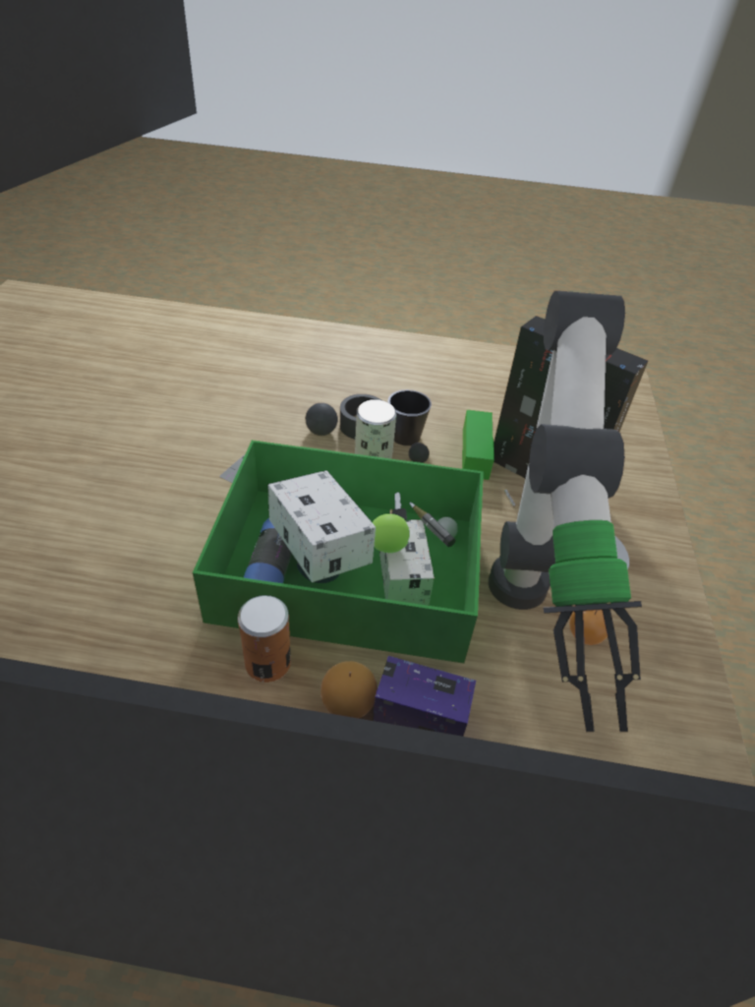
Would you say the ball at (x=419, y=452) lies more than 90 centimeters from where the camera is? Format: JSON
Answer: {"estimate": true}
Would you say the box at (x=423, y=697) lies more than 40 centimeters from where the camera is? Format: JSON
Answer: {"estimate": true}
Would you say the can at (x=375, y=429) lies more than 200 centimeters from where the camera is? Format: JSON
Answer: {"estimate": false}
Would you say the marker at (x=435, y=526) lies more than 70 centimeters from where the camera is? Format: JSON
Answer: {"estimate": true}
Would you say point (x=438, y=546) lies more than 80 centimeters from where the camera is? Format: JSON
Answer: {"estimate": true}
Would you say point (x=455, y=551) lies more than 45 centimeters from where the camera is? Format: JSON
Answer: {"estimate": true}
Say the depth of point (x=133, y=115). In cm, please. Format: JSON
Answer: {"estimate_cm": 491.7}
